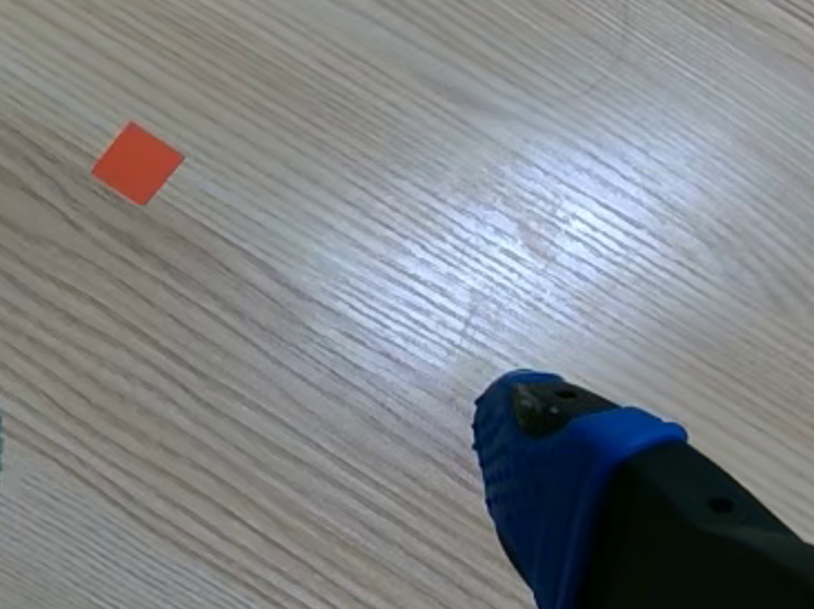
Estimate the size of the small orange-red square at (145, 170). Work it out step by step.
Physical size ≈ 1.9 cm
Edge pixels: (112, 145), (164, 184)
Size in pixels = √((164 - 112)² + (184 - 145)²) = 65 px
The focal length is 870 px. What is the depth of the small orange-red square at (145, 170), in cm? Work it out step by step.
Distance = focal length · physical size / size in pixels = 870 · 1.9 / 65 = 25.4 cm
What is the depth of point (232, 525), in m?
0.244
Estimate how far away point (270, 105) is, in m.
0.270
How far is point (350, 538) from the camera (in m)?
0.249
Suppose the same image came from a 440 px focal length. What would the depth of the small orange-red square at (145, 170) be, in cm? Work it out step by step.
Distance = focal length · physical size / size in pixels = 440 · 1.9 / 65 = 12.9 cm
